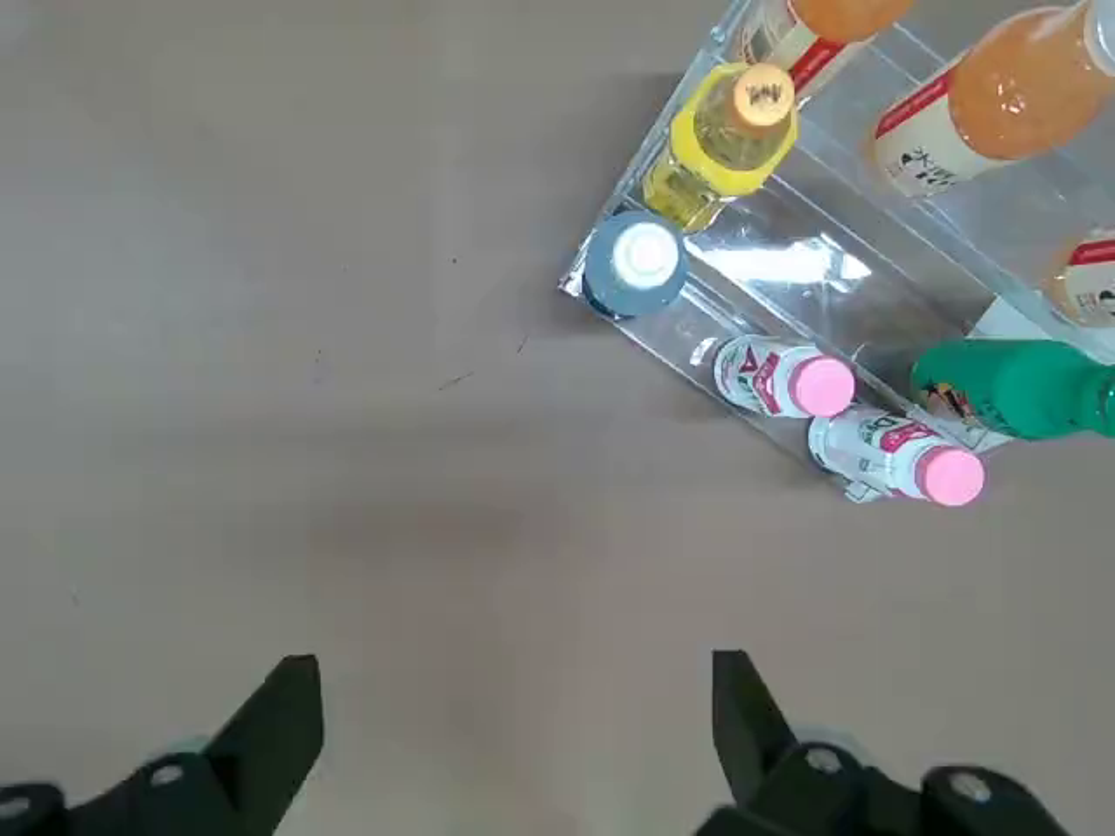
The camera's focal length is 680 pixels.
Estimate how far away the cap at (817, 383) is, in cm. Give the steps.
Real span ≈ 4.3 cm
Edge pixels: (793, 371), (851, 400)
Span in the image = sqrt((851 - 793)^2 + (400 - 371)^2) = 65 px
Depth = focal length * real span / span in the image = 680 * 4.3 / 65 = 45.0 cm
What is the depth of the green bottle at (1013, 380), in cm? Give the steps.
Real span ≈ 6.2 cm
Edge pixels: (1013, 340), (1013, 436)
Span in the image = 436 - 340 = 96 px
Depth = focal length * real span / span in the image = 680 * 6.2 / 96 = 43.9 cm
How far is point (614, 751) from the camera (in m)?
0.692
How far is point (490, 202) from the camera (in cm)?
62.4
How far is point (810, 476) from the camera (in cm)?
65.5
